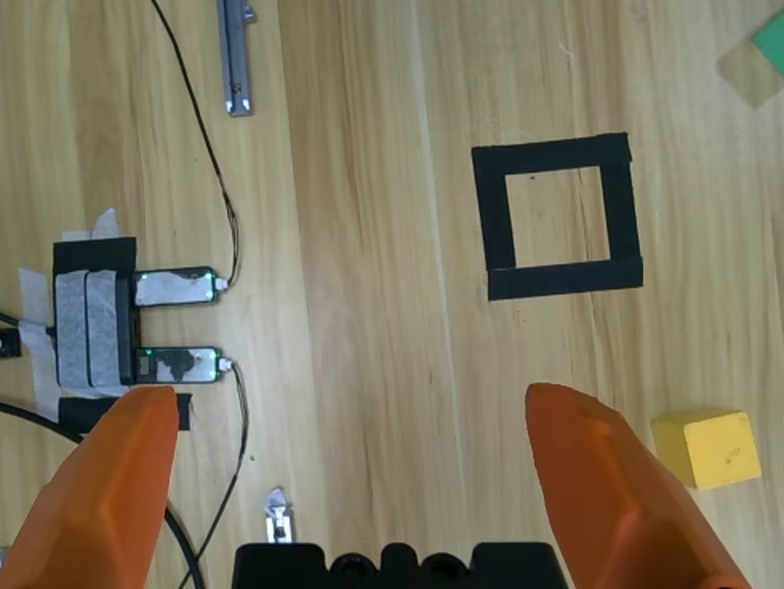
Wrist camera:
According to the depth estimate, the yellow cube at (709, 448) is 37.0 centimeters from the camera.
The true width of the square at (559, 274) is 10.2 centimeters.
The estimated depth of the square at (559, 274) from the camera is 41.1 centimeters.
